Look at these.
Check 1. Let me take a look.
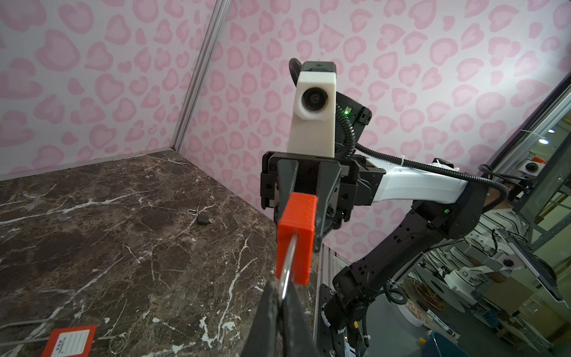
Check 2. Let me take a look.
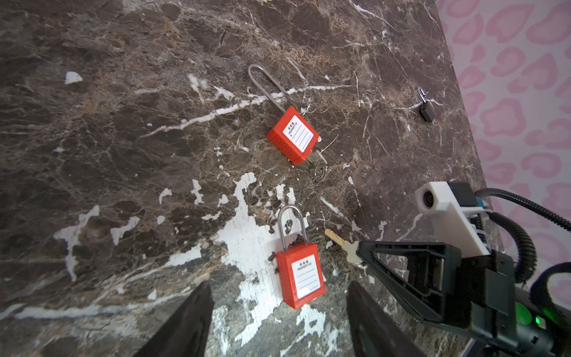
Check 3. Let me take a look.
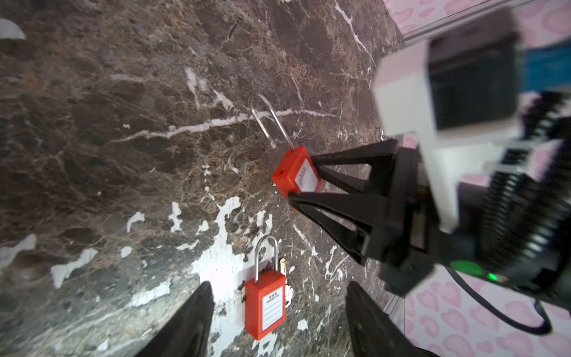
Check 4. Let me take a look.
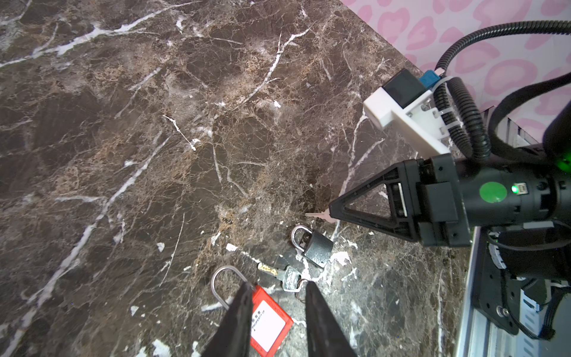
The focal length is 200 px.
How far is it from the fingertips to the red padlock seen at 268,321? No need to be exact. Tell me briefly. Close to 12 cm.
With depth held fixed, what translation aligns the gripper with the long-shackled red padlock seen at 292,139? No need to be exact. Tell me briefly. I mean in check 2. 2 cm to the right and 3 cm up, roughly.
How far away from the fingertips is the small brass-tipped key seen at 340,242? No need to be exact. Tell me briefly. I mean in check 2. Around 16 cm to the small brass-tipped key seen at 340,242.
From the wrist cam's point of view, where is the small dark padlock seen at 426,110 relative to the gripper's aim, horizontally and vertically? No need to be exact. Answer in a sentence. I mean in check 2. Jog 29 cm to the right and 3 cm up.
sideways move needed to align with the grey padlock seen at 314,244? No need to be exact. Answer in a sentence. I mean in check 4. It comes to 4 cm to the right.
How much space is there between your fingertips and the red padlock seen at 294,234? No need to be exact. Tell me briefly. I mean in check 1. 3 cm, roughly.
